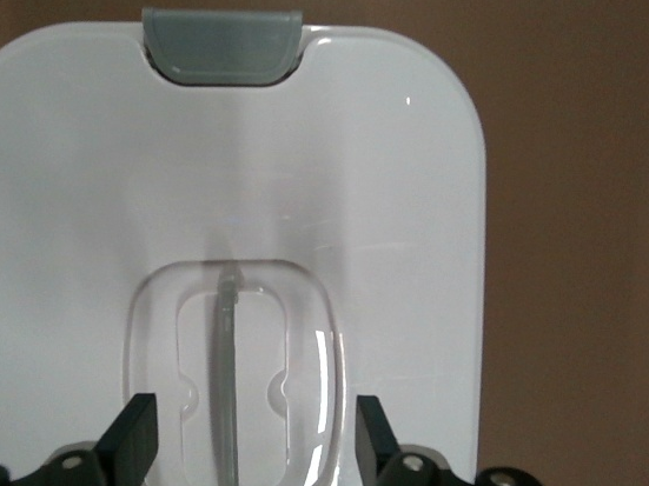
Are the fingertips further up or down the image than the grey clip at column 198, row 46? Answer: down
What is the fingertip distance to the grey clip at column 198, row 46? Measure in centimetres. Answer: 15.1 cm
